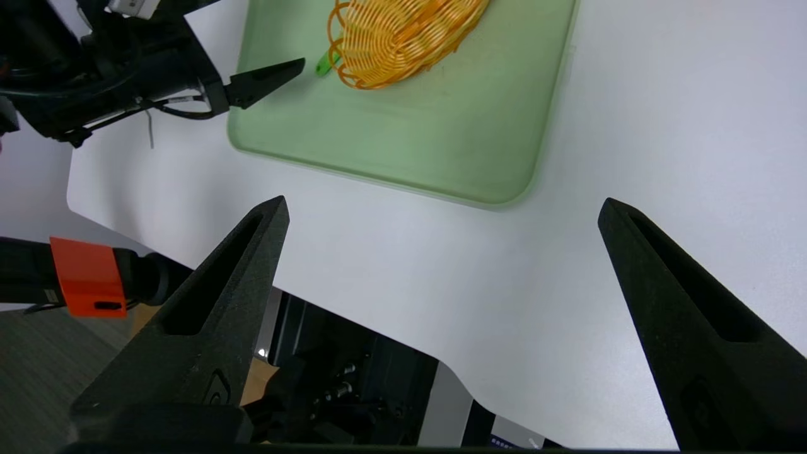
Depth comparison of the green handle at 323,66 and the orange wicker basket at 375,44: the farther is the green handle.
